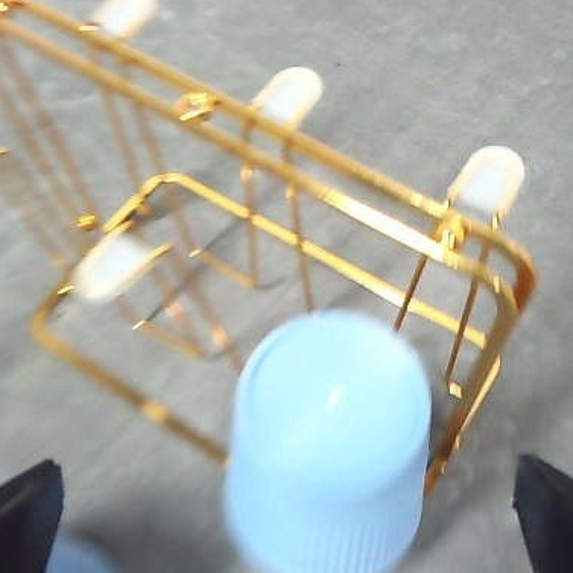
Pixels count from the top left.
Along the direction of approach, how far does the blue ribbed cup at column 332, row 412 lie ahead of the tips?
Still 65mm.
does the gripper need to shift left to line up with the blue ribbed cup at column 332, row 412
No
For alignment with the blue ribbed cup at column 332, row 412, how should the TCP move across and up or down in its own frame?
Shift 11mm right and 23mm down.
